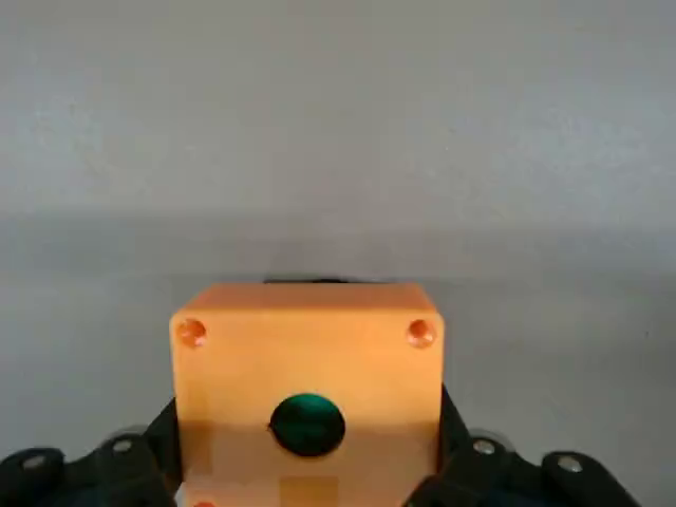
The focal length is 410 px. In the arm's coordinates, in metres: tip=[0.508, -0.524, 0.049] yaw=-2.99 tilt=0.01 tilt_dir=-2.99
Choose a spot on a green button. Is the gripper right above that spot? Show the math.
Green button: at (306, 425)
Where the gripper would land: (318, 392)
Gap right in the image ≈ -0.001 m
Gap up in the image ≈ 0.005 m (measured parallel to the ground, though from here the point appears below the landing spot)
Image right, in the arm's axes = (cos(yaw), sin(yaw)) = (cos(-2.99), sin(-2.99)) = (-0.989, -0.151)
Image up, in the arm's axes = (-sin(yaw), cos(yaw)) = (0.151, -0.989)
Move = gap right × image right + gap up × image up = -0.001 × (-0.989, -0.151) + 0.005 × (0.151, -0.989) = (0.002, -0.005) m
New position = tip + move = (0.508, -0.524) + (0.002, -0.005) = (0.510, -0.529) m
Length of the move = √(0.002² + (-0.005)²) = 0.005 m
Lined up (within 0.02 m)? 0.005 < 0.02, so yes
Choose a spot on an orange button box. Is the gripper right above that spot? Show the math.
Orange button box: at (238, 371)
Where the gripper would land: (318, 392)
Gap right in the image ≈ -0.021 m
Gap up in the image ≈ 0.022 m
Image right, in the arm's axes = (cos(yaw), sin(yaw)) = (cos(-2.99), sin(-2.99)) = (-0.989, -0.151)
Image up, in the arm's axes = (-sin(yaw), cos(yaw)) = (0.151, -0.989)
Move = gap right × image right + gap up × image up = -0.021 × (-0.989, -0.151) + 0.022 × (0.151, -0.989) = (0.024, -0.019) m
New position = tip + move = (0.508, -0.524) + (0.024, -0.019) = (0.532, -0.543) m
Length of the move = √(0.024² + (-0.019)²) = 0.031 m
Lined up (within 0.02 m)? 0.031 ≥ 0.02, so no
